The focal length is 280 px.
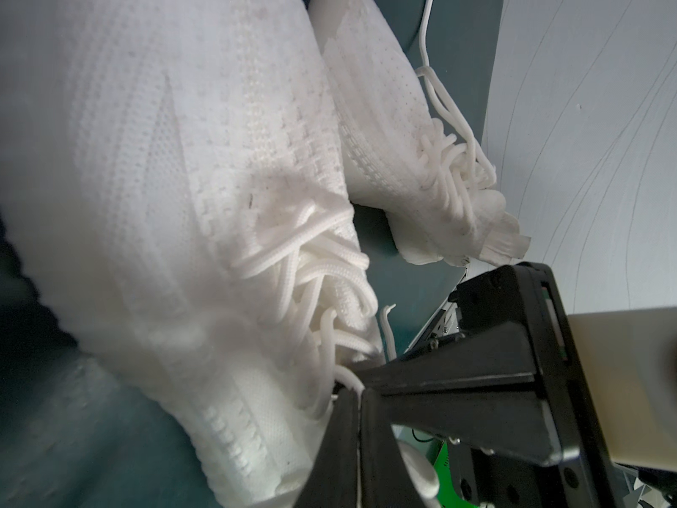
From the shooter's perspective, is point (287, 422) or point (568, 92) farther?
point (568, 92)

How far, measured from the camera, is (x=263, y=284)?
3.44 inches

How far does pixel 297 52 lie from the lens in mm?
88

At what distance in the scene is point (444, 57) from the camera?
28.8cm

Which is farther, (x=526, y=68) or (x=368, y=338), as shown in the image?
(x=526, y=68)

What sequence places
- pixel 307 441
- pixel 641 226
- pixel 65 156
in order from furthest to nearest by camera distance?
pixel 641 226 > pixel 307 441 > pixel 65 156

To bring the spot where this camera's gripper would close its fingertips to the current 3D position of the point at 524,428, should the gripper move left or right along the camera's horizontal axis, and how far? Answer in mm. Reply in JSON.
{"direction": "right", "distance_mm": 58}

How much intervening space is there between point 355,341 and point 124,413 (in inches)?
3.27

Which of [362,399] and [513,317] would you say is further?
[513,317]

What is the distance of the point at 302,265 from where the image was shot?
0.314ft

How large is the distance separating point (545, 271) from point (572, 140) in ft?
1.881

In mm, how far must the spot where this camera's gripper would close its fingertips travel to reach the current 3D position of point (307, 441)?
27

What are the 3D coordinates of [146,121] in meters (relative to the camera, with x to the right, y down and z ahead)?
(-0.042, -0.028, 0.066)

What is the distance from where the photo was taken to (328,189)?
3.85 inches

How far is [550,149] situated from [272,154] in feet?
2.162

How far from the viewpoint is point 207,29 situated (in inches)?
2.77

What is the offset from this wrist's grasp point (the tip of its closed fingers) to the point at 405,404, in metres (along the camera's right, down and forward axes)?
(0.017, 0.003, 0.007)

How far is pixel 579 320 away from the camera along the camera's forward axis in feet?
0.368

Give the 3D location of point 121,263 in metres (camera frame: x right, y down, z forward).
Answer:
(-0.050, 0.002, 0.070)

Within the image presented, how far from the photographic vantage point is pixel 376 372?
0.107m

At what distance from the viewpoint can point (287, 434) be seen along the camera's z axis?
109 millimetres

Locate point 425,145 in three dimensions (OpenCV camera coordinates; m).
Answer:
(0.052, -0.061, 0.165)

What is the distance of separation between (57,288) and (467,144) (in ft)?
0.655

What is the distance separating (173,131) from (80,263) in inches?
1.37

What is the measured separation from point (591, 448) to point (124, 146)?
0.171 m

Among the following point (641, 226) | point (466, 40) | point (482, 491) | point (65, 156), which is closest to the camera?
point (65, 156)

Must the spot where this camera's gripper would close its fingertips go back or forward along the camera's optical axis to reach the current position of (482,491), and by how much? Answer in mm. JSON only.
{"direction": "forward", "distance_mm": 31}
